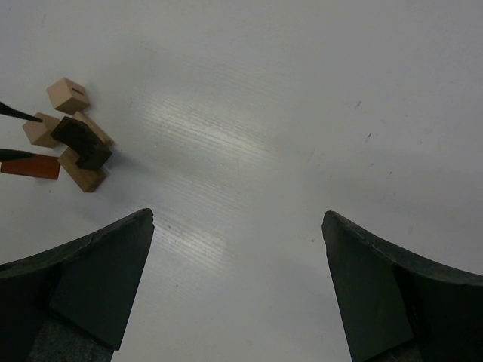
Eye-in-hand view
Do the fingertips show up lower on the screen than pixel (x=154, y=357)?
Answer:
no
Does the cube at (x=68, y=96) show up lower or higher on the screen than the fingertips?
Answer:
higher
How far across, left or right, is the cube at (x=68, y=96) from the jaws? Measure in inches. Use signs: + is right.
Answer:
-8.4
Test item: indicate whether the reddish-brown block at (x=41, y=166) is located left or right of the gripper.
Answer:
left
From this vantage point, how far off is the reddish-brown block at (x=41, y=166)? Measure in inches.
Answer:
14.7
